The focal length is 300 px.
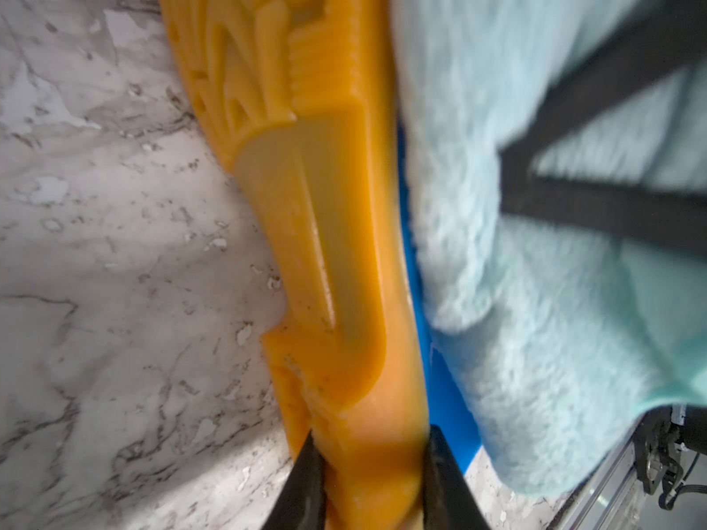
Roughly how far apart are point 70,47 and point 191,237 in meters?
0.060

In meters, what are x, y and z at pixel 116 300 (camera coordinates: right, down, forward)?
(-0.074, 0.011, 0.097)

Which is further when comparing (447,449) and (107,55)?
(107,55)

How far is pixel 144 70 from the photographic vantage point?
0.101 metres

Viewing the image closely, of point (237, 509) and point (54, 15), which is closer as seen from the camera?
point (54, 15)

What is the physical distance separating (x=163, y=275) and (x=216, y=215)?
0.026m

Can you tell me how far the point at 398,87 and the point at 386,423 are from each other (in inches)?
2.46

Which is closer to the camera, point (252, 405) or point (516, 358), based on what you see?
point (516, 358)

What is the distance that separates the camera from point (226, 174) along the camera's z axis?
4.40 inches

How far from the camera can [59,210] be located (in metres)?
0.091

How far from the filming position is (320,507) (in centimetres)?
7.0

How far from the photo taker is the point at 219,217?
111mm

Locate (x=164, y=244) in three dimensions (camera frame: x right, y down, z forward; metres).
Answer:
(-0.063, -0.006, 0.103)

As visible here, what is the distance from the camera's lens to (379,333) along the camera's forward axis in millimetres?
60

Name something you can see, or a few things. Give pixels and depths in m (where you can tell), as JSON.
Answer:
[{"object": "cloth", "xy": [535, 320], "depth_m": 0.066}, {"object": "sole", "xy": [342, 275]}]

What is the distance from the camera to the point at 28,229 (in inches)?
3.46

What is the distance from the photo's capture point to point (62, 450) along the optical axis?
0.091 metres
